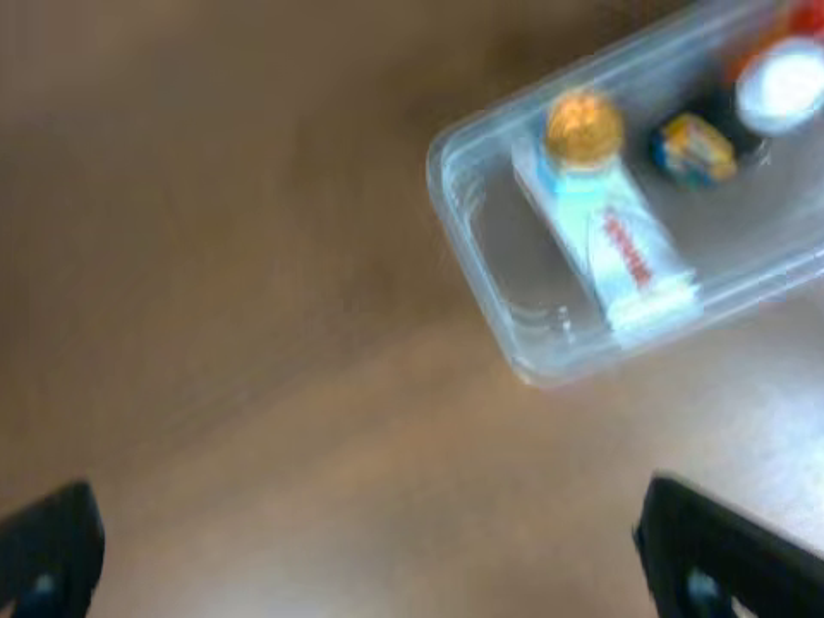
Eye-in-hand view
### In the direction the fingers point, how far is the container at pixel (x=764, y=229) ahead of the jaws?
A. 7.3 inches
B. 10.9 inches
B.

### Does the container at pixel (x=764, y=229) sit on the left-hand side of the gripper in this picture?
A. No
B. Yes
A.

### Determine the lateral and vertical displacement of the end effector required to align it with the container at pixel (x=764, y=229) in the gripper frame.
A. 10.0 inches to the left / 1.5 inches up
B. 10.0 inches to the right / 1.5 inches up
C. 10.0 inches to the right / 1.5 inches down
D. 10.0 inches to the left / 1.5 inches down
C.

